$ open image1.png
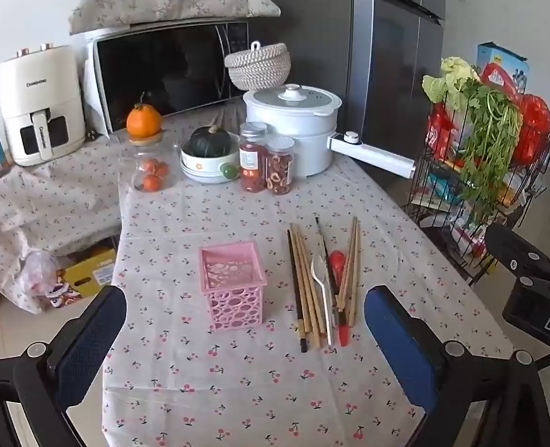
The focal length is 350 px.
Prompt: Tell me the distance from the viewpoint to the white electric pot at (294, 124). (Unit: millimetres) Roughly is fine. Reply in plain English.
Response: 582 millimeters.

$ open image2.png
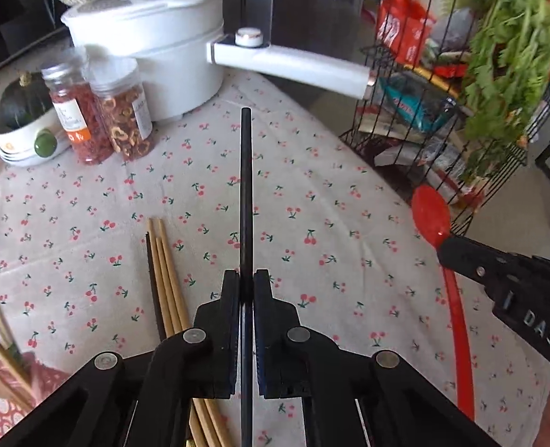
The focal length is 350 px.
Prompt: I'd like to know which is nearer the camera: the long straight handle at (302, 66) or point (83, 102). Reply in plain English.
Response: Point (83, 102), by the look of it.

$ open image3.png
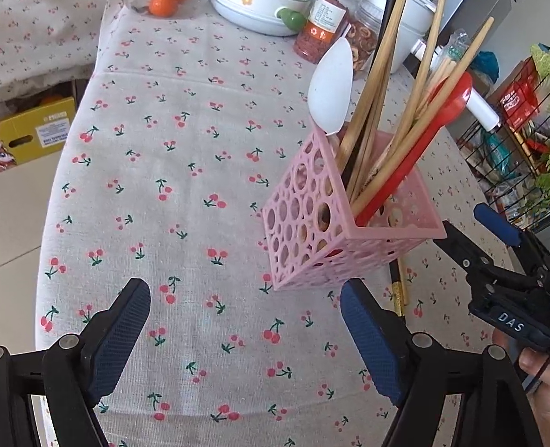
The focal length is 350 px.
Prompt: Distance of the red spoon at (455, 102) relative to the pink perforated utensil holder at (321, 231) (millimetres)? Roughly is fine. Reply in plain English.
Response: About 125 millimeters, straight-line.

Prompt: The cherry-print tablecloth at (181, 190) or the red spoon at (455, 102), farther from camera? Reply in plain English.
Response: Looks like the cherry-print tablecloth.

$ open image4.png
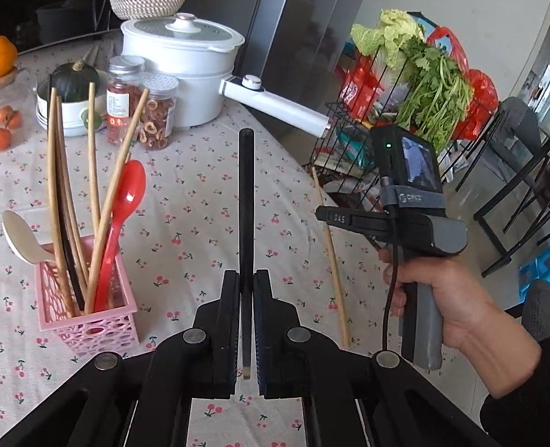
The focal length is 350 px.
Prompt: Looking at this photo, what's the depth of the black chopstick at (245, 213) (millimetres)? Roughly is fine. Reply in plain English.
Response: It's roughly 107 millimeters from the lens.

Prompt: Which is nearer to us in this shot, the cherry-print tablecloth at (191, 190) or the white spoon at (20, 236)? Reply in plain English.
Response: That would be the white spoon.

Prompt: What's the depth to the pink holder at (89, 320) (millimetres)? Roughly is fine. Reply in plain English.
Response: Roughly 161 millimeters from the viewpoint.

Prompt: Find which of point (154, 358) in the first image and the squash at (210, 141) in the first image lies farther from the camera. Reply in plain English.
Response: The squash at (210, 141) in the first image is deeper.

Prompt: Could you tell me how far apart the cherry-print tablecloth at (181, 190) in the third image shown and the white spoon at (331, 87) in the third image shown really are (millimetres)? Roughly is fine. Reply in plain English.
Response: Around 142 millimeters.

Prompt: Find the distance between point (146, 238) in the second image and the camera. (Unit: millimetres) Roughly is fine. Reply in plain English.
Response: Somewhere near 267 millimeters.

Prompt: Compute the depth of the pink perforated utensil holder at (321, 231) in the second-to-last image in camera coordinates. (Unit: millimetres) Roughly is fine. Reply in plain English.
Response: Close to 146 millimeters.

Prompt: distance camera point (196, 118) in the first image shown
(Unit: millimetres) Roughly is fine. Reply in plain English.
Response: Estimated at 800 millimeters.

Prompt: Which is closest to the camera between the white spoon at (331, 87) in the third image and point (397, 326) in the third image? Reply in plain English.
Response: Point (397, 326) in the third image is nearer the lens.

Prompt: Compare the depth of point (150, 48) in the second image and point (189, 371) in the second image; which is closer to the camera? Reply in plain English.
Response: Point (189, 371) in the second image, by the look of it.

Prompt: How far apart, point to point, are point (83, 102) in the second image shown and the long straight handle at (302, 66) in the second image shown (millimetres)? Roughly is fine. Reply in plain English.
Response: Around 258 millimeters, point to point.

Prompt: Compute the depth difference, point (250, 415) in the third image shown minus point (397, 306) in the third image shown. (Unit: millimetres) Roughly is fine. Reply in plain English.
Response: About -79 millimeters.

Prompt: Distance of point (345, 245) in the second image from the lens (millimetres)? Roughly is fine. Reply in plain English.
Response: 285 millimeters, roughly.

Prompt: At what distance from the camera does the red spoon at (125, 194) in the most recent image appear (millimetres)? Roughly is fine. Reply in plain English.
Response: Its depth is about 192 millimeters.

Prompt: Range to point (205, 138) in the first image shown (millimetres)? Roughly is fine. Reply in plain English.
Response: That's 625 millimeters.

